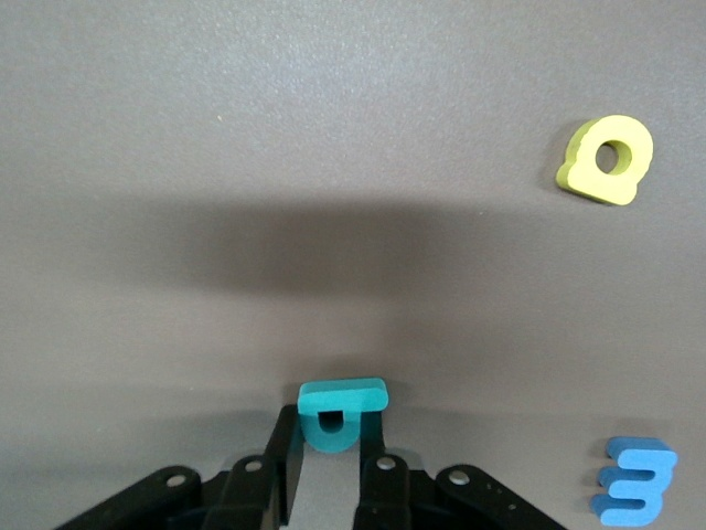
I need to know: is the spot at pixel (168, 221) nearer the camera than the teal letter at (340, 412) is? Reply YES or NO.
YES

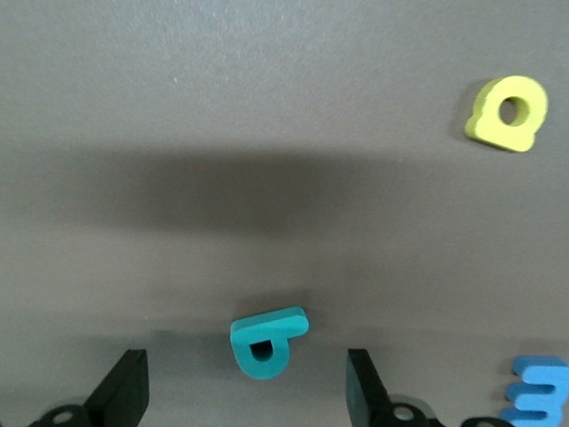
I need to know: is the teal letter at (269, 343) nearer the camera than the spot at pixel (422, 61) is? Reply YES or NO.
NO

